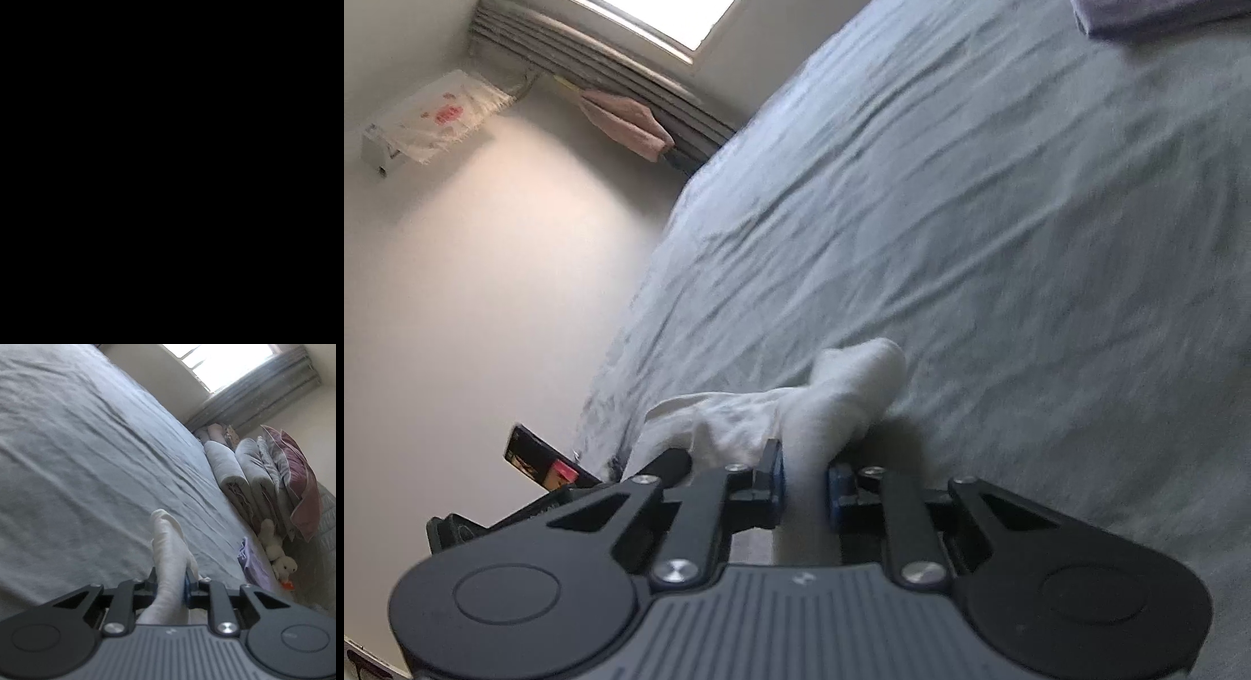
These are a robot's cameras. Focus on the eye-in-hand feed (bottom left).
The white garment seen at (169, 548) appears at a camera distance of 5.7 in.
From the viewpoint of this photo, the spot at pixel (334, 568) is 31.1 in away.
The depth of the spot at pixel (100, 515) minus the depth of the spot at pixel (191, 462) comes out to -21.7 in.
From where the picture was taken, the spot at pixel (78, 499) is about 7.0 in away.
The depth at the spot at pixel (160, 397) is 83.7 in.
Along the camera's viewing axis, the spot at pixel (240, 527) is 27.9 in out.
